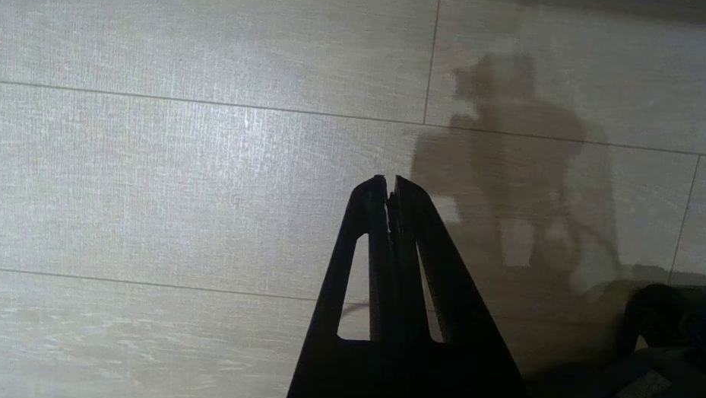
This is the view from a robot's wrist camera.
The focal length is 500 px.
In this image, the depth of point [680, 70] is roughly 49.2 centimetres.
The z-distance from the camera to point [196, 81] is 48.5 centimetres.
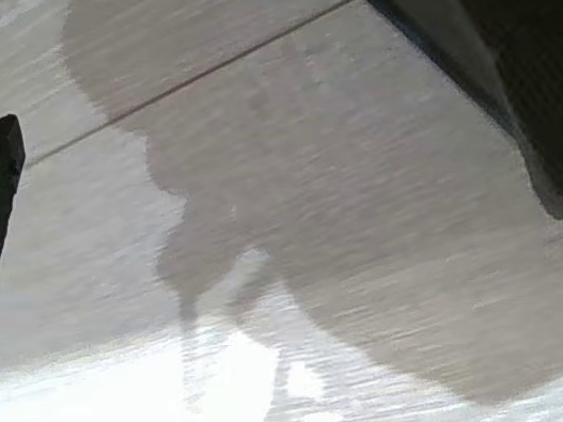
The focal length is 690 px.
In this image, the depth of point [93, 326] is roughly 23.1 centimetres.
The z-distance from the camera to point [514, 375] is 18.7 centimetres.
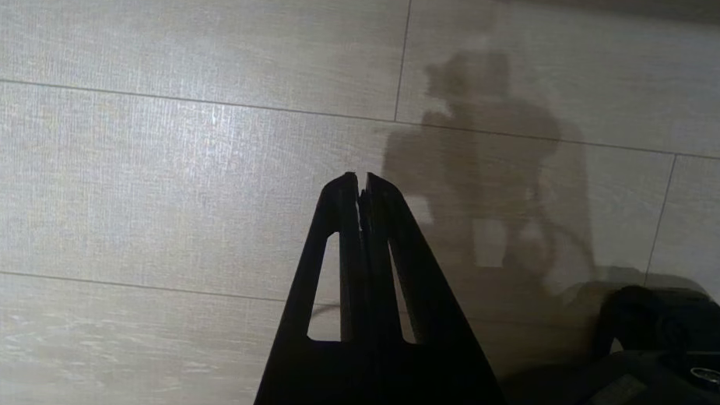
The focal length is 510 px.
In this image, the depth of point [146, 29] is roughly 46.3 centimetres.
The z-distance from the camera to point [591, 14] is 50.0 centimetres.
